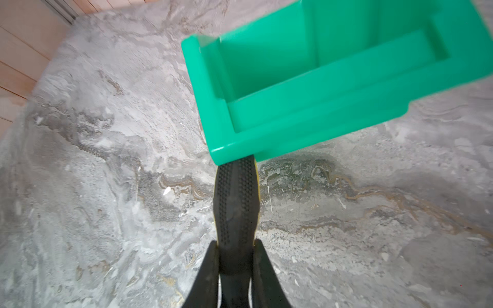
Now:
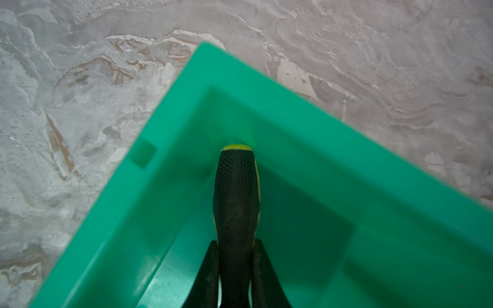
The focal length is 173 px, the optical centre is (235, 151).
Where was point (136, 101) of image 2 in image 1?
hidden
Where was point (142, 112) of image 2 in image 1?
hidden
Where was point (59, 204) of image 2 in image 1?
[202, 157]
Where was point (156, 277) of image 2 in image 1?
hidden
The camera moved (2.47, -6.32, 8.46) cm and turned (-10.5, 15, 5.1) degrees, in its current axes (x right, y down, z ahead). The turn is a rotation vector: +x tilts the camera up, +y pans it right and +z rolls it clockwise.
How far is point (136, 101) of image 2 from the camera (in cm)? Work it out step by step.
In image 1: hidden, so can't triangulate
Estimated depth ≈ 13.4 cm
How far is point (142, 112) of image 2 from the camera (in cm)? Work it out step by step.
In image 1: hidden, so can't triangulate
Estimated depth ≈ 13.2 cm
